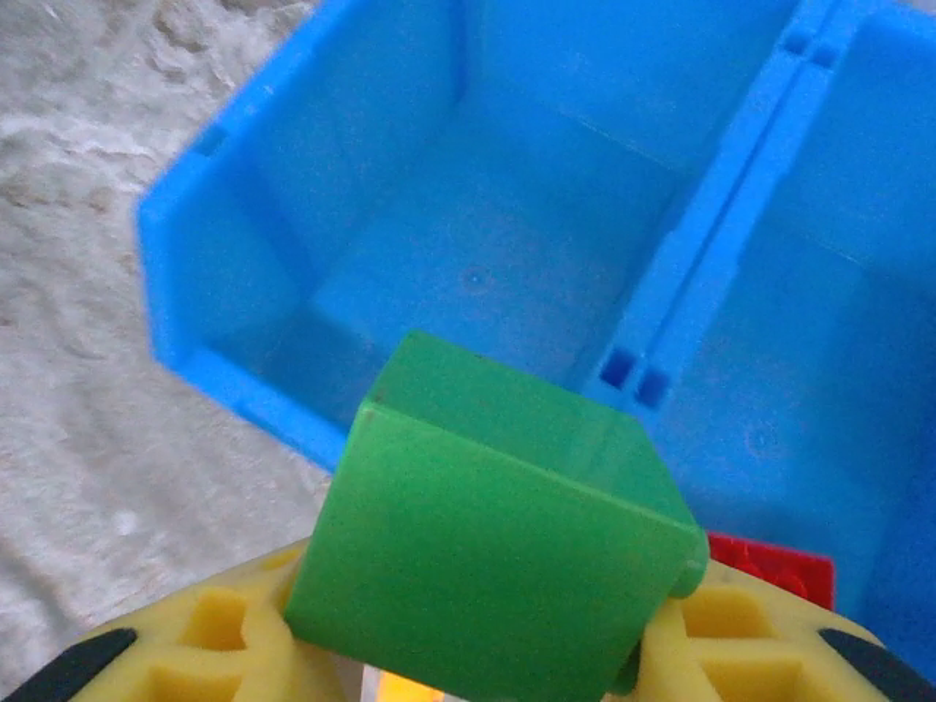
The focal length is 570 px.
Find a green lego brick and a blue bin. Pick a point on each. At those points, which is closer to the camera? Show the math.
Green lego brick: pixel (505, 534), depth ≈ 6.3 cm
Blue bin: pixel (797, 420), depth ≈ 26.2 cm
Compare the depths: 6.3 < 26.2
Answer: green lego brick
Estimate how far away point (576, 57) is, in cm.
27.6
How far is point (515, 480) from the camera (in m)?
0.06
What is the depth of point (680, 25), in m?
0.23
